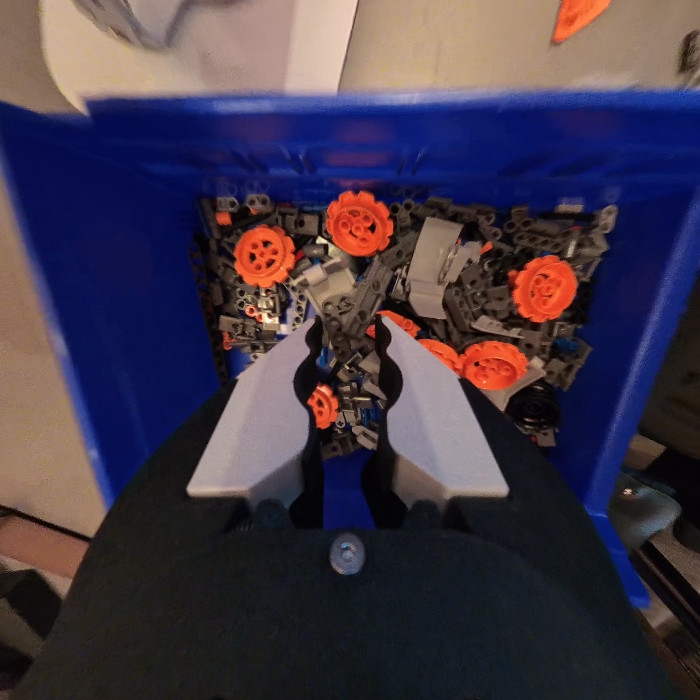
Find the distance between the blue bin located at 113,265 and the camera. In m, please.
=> Estimated at 0.141 m.
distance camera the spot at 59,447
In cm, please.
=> The depth is 26.8 cm.
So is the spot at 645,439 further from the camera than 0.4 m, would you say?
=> No
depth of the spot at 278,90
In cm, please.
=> Approximately 17.1 cm.
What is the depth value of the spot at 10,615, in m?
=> The spot at 10,615 sits about 0.254 m away.
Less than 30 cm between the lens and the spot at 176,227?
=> Yes
